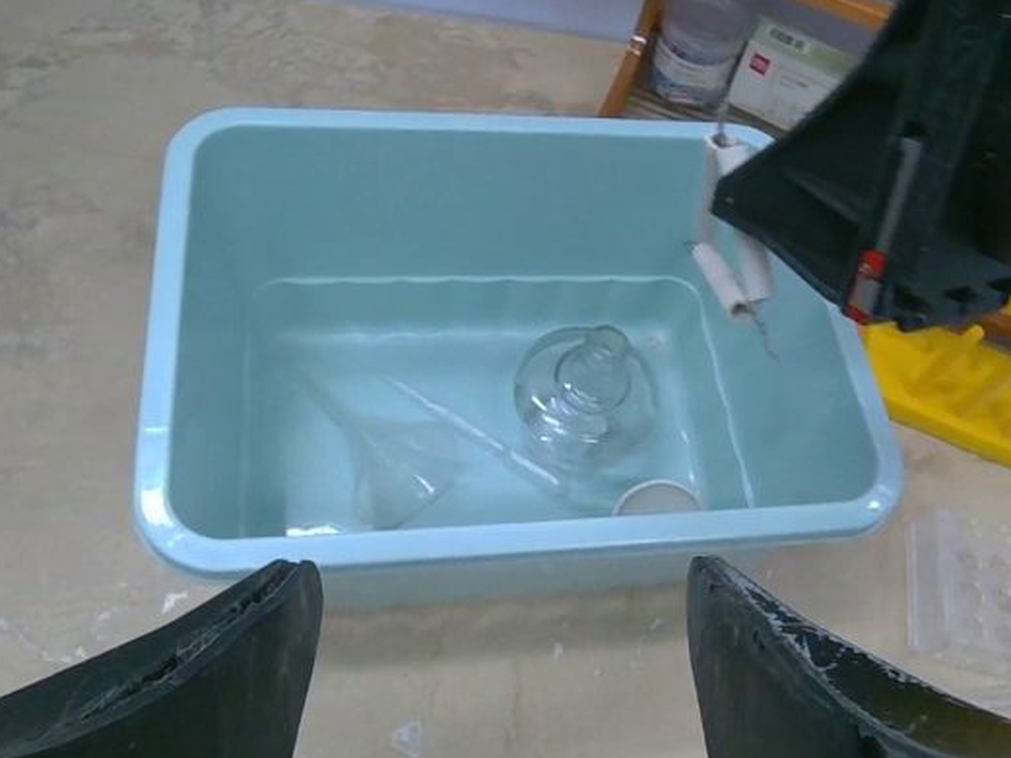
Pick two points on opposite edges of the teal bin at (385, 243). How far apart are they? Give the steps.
Actual size ≈ 28.6 cm
Edge pixels: (146, 353), (869, 373)
Size in pixels = √((869 − 146)² + (373 − 353)²) = 723 px
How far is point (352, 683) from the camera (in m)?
0.401
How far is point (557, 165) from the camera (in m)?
0.405
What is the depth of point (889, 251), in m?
0.210
